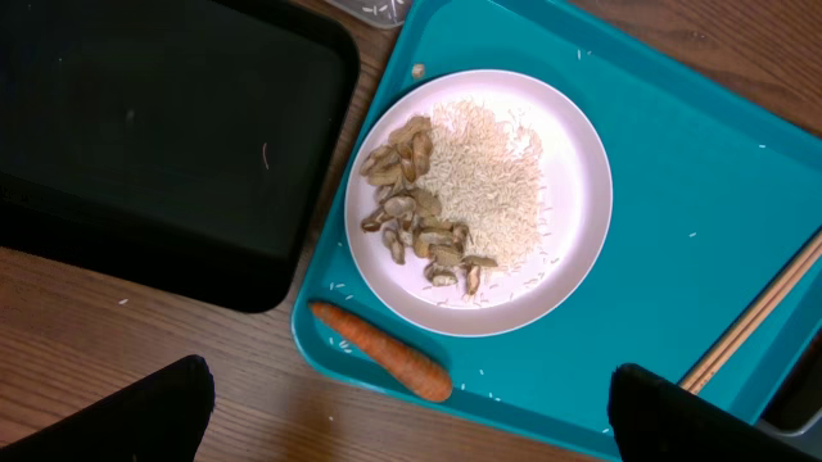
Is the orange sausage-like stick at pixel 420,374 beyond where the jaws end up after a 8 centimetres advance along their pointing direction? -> Yes.
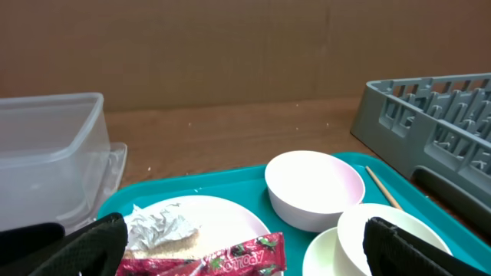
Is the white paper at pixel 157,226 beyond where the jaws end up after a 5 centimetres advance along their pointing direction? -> Yes.
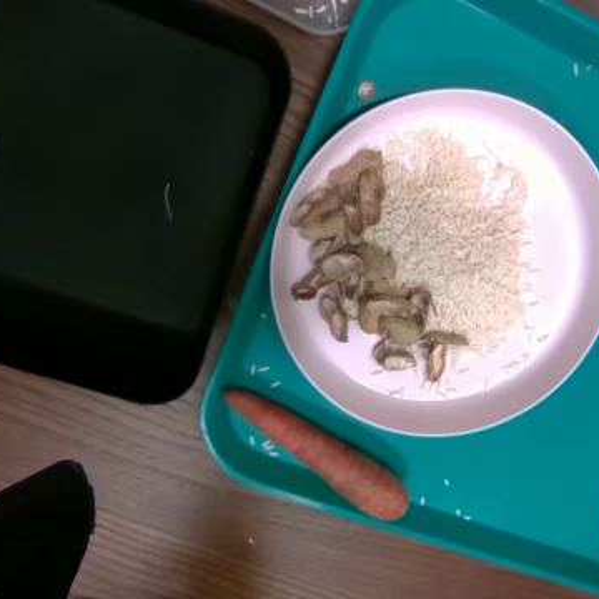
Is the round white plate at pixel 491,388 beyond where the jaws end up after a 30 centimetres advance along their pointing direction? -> No.
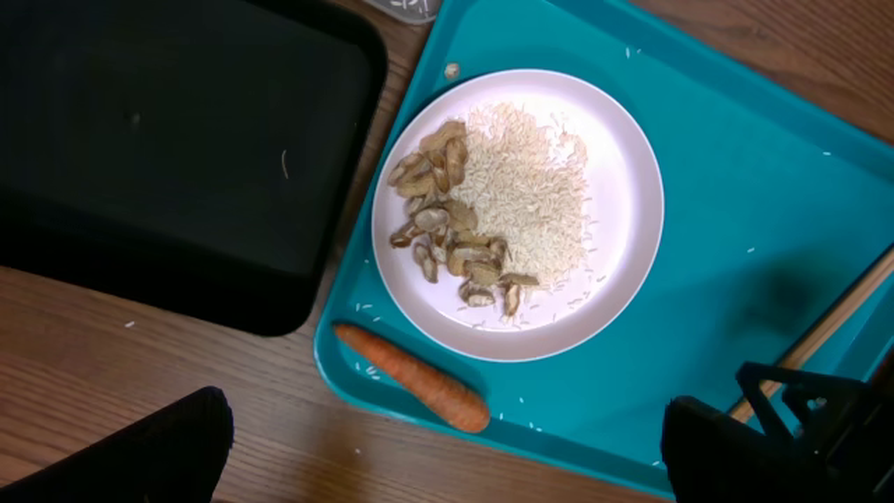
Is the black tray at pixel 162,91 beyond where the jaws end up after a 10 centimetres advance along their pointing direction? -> Yes.
